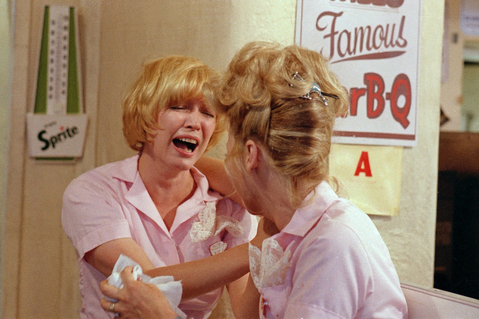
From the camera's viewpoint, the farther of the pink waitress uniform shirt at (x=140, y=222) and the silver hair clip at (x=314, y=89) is the pink waitress uniform shirt.
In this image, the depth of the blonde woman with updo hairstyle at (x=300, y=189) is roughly 1.17 metres.
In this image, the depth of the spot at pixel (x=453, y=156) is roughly 1.60 metres.
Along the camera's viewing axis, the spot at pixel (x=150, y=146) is 1.38 metres out.
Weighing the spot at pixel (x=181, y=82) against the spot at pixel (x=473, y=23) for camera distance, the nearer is the spot at pixel (x=181, y=82).
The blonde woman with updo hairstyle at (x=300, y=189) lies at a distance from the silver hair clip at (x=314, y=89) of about 0.18 metres.
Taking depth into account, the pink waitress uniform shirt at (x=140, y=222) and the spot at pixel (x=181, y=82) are 0.29 metres apart.
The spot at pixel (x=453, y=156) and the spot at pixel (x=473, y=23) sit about 0.34 metres from each other.
